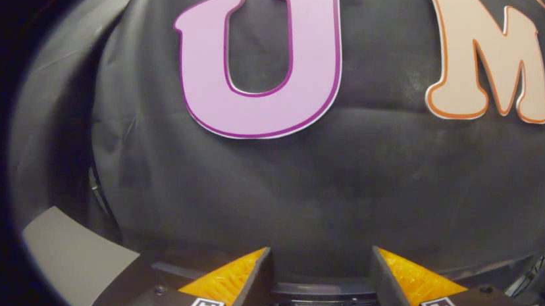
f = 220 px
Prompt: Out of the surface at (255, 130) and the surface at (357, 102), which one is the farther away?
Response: surface at (255, 130)

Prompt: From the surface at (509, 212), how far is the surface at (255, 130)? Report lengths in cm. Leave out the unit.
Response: 50.0

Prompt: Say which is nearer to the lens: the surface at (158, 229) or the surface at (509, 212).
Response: surface at (509, 212)

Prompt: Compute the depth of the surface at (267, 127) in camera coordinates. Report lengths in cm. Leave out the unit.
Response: 31.2

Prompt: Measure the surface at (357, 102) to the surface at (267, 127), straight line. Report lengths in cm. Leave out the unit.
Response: 13.1

